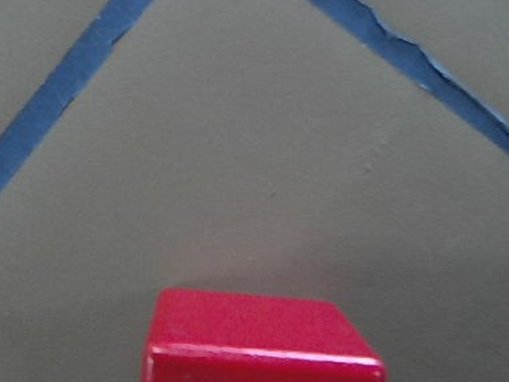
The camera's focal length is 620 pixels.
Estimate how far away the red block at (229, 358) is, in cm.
12.6
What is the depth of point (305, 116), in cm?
17.5
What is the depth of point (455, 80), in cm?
17.6
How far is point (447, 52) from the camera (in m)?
0.177
